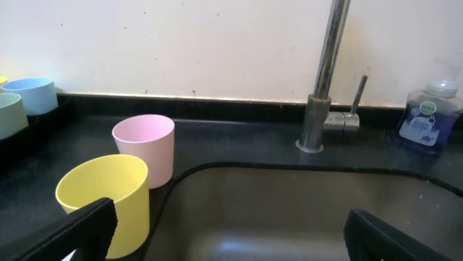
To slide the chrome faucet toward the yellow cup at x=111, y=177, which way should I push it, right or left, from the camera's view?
left
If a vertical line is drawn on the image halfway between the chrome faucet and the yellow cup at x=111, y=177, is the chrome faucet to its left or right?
right
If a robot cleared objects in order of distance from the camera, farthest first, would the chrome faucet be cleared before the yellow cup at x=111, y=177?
yes
